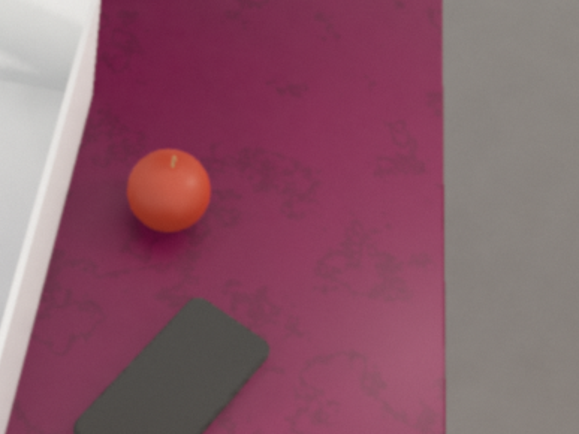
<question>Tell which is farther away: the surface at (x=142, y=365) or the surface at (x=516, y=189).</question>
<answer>The surface at (x=516, y=189), by depth.</answer>
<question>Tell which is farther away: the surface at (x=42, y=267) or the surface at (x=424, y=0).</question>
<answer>The surface at (x=424, y=0), by depth.</answer>
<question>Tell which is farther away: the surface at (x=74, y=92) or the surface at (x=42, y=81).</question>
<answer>The surface at (x=42, y=81), by depth.</answer>
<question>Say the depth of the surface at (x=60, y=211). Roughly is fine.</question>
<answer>About 96 cm.</answer>
